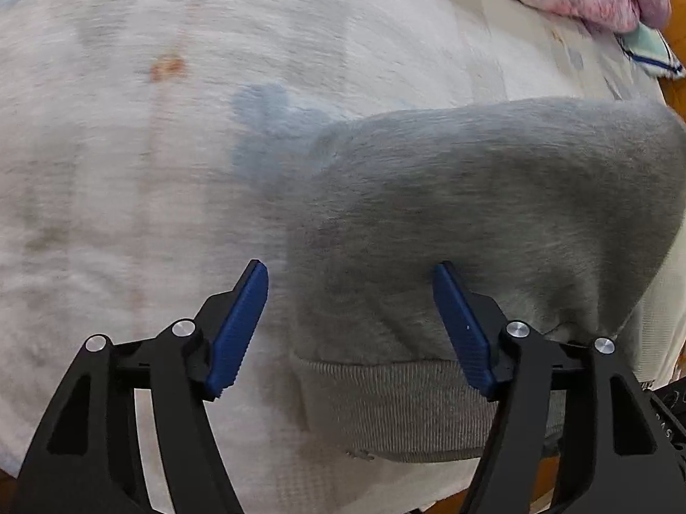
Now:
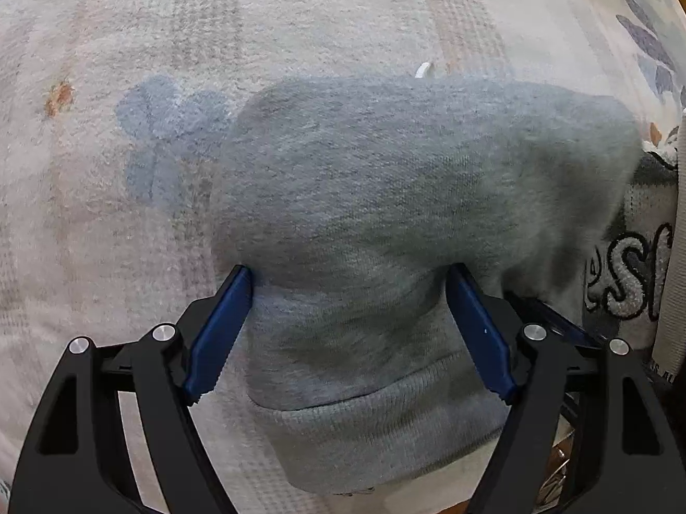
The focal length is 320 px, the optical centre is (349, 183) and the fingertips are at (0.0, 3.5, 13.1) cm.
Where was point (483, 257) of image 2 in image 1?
[491, 265]
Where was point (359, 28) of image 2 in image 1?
[424, 93]
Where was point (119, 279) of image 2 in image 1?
[200, 242]
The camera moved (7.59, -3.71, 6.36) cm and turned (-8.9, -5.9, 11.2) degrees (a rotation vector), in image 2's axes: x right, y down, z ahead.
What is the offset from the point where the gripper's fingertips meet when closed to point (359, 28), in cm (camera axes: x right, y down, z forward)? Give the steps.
Same point in image 1: (424, 93)
Lens distortion: small
Without the rotation = (424, 93) rotated by (8.9, 5.9, -11.2) degrees = (440, 15)
Shift in x = 440 - 359 = 81 px
Pixels from centre = 440 - 349 = 91 px
Depth = (focal length * move right - pixels from centre * move ahead) / shift = (320 * 7.59 - 91 * 6.36) / 81 = (2428.8 - 578.76) / 81 = 1850.04 / 81 = 22.8 cm
Right of the camera: about 0.7 cm
Down from the camera: about -12.1 cm
From the fingertips = (right, down, depth) - fingertips = (0.7, -12.1, 22.8) - (0.0, 3.5, 13.1) = (0.7, -15.6, 9.7) cm
Would the fingertips close on that exact spot? no
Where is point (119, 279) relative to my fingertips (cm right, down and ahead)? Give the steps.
Same point in image 1: (200, 242)
Lens distortion: too large to triangulate
Depth: about 16.1 cm
Right of the camera: about -15.0 cm
Down from the camera: about 6.2 cm
From the fingertips = (right, down, depth) - fingertips = (-15.0, 6.2, 16.1) - (0.0, 3.5, 13.1) = (-15.0, 2.7, 3.0) cm
Would the fingertips close on that exact spot? no
